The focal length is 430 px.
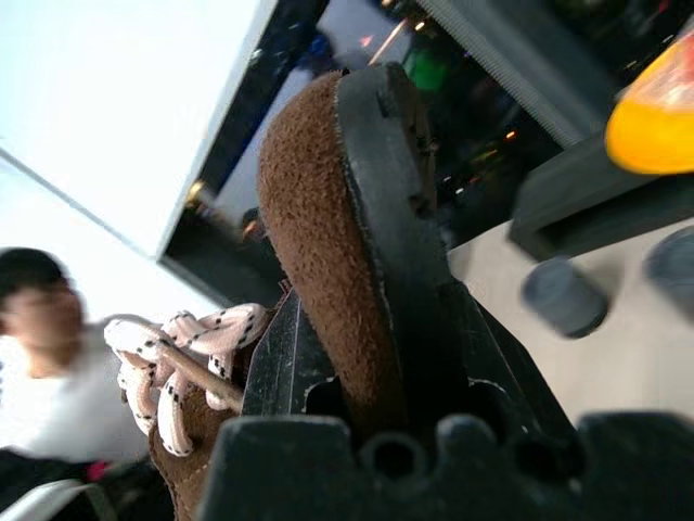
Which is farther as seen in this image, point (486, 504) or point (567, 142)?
point (567, 142)

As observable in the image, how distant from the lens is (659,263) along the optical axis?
0.33 m

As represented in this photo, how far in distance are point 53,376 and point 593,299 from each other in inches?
40.46

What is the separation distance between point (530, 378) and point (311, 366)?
0.115 ft

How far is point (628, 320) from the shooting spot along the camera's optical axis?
0.40 m

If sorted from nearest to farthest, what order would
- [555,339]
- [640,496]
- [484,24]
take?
[640,496], [555,339], [484,24]

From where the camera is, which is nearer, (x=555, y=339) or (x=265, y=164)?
(x=265, y=164)

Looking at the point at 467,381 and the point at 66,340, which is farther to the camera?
the point at 66,340

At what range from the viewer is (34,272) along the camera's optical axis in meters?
0.88

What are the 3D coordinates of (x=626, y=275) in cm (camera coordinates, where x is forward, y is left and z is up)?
(43.2, -28.6, -1.7)

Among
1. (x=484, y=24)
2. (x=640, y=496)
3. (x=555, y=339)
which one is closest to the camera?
(x=640, y=496)

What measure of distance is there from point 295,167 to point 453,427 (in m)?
0.04

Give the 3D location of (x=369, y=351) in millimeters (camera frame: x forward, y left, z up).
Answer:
(61, -4, -13)

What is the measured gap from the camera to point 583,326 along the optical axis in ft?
1.38

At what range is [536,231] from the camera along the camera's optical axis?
1.674 ft

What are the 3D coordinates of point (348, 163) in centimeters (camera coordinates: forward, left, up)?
(6.2, -0.1, 1.4)

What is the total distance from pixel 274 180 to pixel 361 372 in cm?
3.1

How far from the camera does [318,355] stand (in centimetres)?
6.7

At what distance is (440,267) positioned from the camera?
0.203 ft

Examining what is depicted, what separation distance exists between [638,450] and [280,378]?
0.05 metres

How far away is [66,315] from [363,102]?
1045 mm

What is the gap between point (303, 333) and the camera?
0.07 metres

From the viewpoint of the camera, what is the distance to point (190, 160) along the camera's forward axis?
1252mm
